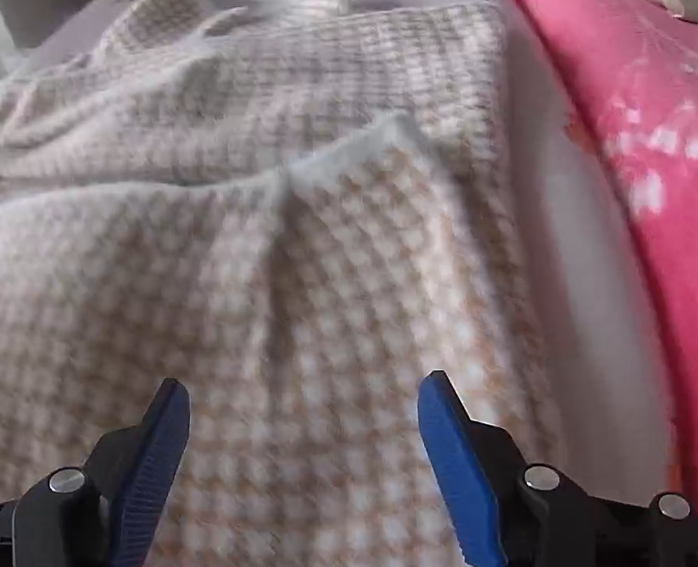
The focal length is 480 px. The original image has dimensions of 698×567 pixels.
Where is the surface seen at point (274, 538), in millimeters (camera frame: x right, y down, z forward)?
(-22, 82, 140)

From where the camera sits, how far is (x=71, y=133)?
0.877 feet

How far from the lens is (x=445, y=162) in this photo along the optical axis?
21.3cm

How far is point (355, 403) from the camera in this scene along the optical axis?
0.16 metres

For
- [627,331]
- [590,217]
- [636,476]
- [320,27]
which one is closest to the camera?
[636,476]

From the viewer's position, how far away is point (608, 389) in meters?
0.17

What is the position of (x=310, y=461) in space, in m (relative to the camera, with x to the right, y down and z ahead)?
(-0.012, 0.059, 0.154)

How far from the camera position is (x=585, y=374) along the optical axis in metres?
0.17

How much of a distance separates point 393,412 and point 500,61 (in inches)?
8.41

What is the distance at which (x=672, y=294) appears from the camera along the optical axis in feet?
0.61

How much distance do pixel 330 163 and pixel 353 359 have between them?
9.5cm

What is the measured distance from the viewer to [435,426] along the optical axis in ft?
0.35

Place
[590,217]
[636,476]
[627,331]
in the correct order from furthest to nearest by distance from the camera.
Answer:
[590,217] > [627,331] > [636,476]

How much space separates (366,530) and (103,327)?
13.1 cm

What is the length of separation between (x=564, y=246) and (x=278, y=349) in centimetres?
13.2

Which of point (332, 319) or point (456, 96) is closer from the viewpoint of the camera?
point (332, 319)

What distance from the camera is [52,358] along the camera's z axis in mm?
175

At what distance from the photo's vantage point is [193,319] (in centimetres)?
19.0

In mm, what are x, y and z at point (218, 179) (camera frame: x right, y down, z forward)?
(-63, -51, 226)

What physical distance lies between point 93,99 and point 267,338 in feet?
0.73

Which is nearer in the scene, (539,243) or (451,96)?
(539,243)

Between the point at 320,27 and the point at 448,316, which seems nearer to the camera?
the point at 448,316

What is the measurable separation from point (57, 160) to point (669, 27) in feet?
1.55
